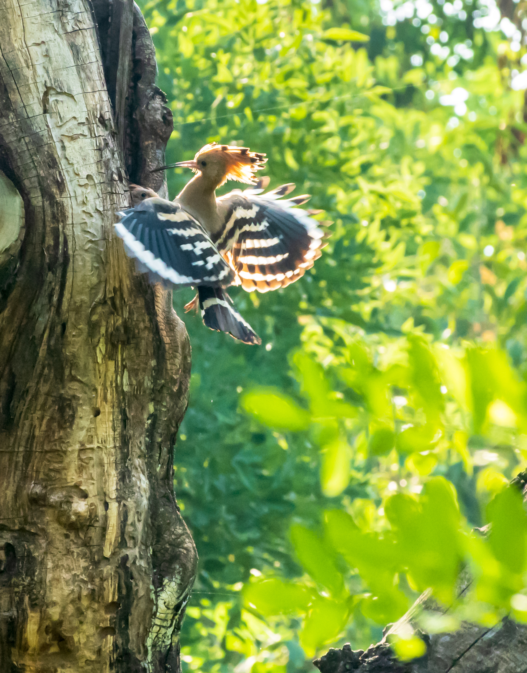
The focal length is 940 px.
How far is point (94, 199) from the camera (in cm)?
99.4
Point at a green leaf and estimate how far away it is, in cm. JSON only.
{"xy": [317, 558], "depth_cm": 61.2}
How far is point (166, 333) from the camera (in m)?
1.065
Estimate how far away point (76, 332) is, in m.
0.980
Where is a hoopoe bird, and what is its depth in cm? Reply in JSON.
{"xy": [221, 235], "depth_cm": 123.9}
